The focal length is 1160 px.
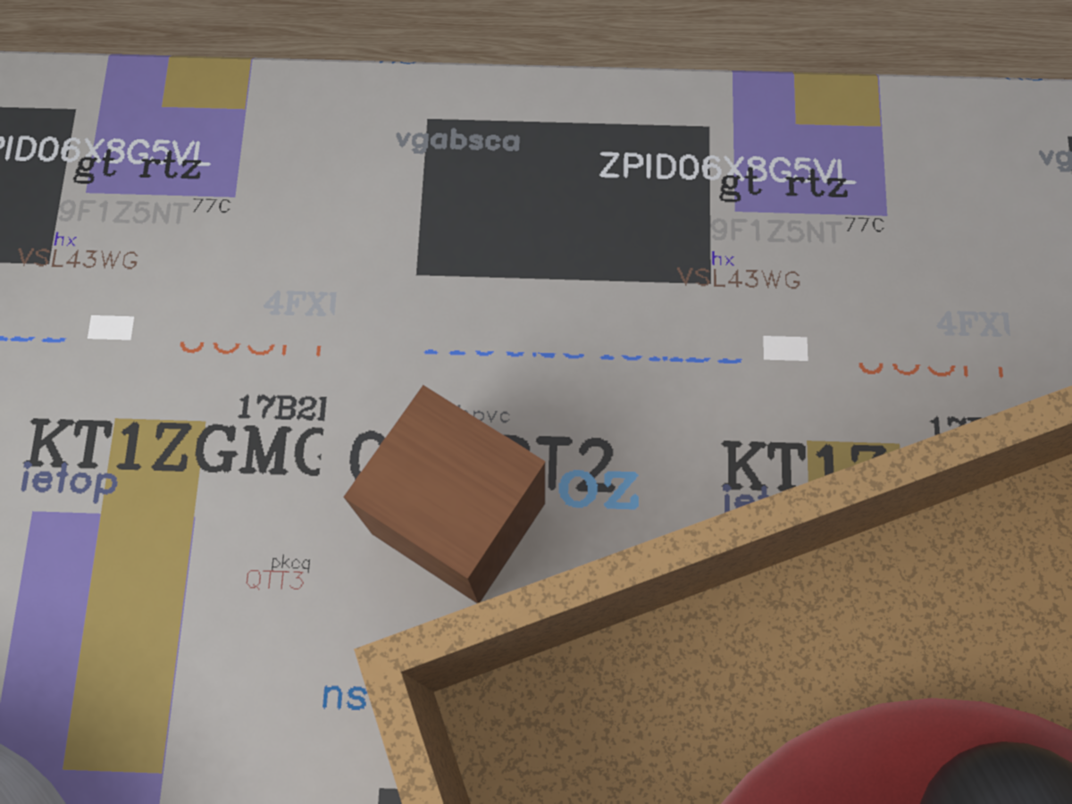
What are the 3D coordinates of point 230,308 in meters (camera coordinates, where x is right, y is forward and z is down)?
(-0.089, 0.334, -0.027)

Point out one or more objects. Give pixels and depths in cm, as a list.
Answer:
- block (449,493): 27.0 cm

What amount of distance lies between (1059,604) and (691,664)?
0.323 feet

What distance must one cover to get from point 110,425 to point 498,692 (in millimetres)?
132

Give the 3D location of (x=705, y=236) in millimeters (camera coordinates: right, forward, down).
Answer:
(50, 340, -49)

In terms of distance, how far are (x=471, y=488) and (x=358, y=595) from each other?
60 mm

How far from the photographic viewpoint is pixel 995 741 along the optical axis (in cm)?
27.9

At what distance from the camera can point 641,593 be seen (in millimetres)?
255

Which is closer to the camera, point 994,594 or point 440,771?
point 440,771

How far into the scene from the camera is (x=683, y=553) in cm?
23.7

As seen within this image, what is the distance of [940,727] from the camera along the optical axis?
27.9 centimetres

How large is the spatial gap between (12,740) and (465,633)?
0.474ft

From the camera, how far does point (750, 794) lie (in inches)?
10.77

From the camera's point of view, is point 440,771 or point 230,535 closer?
point 440,771

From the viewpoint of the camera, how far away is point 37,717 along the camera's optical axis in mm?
301

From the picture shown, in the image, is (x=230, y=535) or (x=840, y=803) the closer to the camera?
(x=840, y=803)

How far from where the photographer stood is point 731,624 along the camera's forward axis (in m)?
0.303

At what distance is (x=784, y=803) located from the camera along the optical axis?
276 mm
